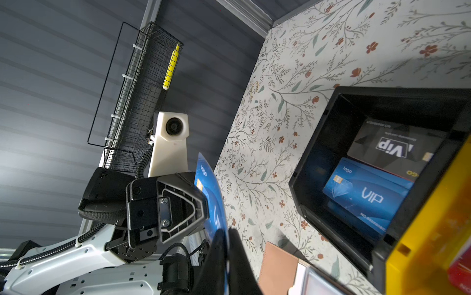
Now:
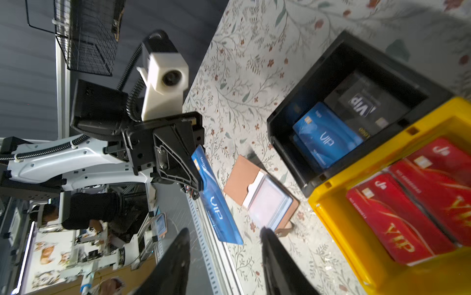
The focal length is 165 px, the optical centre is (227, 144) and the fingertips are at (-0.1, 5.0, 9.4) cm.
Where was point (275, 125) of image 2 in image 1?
[300, 191]
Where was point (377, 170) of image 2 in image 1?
[468, 224]
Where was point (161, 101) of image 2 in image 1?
[167, 154]
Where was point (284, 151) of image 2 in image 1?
[322, 222]
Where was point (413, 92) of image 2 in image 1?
[445, 107]
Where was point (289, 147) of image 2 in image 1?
[328, 219]
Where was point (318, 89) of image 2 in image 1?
[335, 143]
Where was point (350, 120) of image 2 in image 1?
[388, 166]
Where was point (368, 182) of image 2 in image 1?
[469, 248]
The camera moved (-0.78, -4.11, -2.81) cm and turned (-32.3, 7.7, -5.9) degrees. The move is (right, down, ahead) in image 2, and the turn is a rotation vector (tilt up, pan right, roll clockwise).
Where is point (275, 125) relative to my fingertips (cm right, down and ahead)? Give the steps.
Same point in image 1: (300, 191)
Lens distortion: small, but non-square pixels can throw off triangulation
Depth by eye ~ 27.8 cm
Right of the camera ~ 8.0 cm
Down from the camera ~ -2.9 cm
From the fingertips = (right, down, depth) - fingertips = (8.0, -2.9, 27.8) - (-0.1, 5.0, 9.4) = (8.1, -7.9, 18.4) cm
Between the fingers? no
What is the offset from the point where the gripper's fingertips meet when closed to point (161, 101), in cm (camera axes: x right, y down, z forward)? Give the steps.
Same point in image 1: (167, 154)
Lens distortion: small, but non-square pixels can throw off triangulation
Depth by eye ~ 18.9 cm
Right of the camera ~ -7.5 cm
Down from the camera ~ -4.6 cm
From the fingertips = (right, down, depth) - fingertips = (-7.5, -4.6, 18.9) - (-0.1, 5.0, 9.4) = (-7.4, -9.6, 9.5) cm
Between the fingers? no
